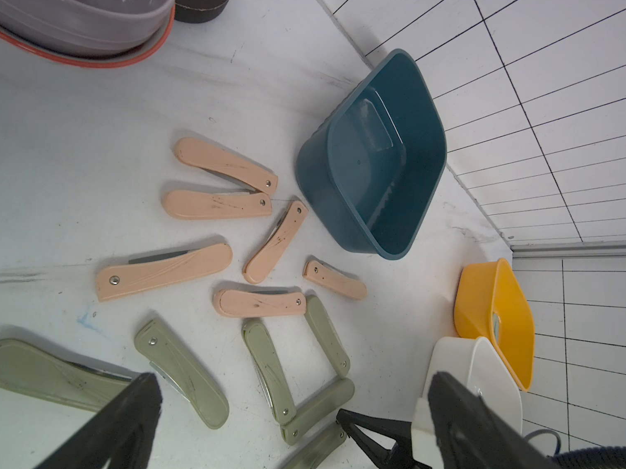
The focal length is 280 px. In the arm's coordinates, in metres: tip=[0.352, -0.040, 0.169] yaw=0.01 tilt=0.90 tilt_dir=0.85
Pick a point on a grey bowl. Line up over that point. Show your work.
Grey bowl: pixel (70, 16)
Where the gripper would land: (161, 324)
Offset right in the picture ≈ -0.071 m
Offset up in the picture ≈ 0.145 m
Picture right, in the arm's axes = (cos(yaw), sin(yaw)) = (cos(0.01), sin(0.01)) = (1.000, 0.010)
Picture up, in the arm's axes = (-sin(yaw), cos(yaw)) = (-0.010, 1.000)
Move = offset right · picture right + offset up · picture up = -0.071 · (1.000, 0.010) + 0.145 · (-0.010, 1.000) = (-0.072, 0.144) m
Target = tip + move = (0.352, -0.040) + (-0.072, 0.144) = (0.280, 0.104) m
Distance to move = √((-0.072)² + 0.144²) = 0.161 m
Lined up to begin with (within 0.02 m)? 0.161 ≥ 0.02, so no
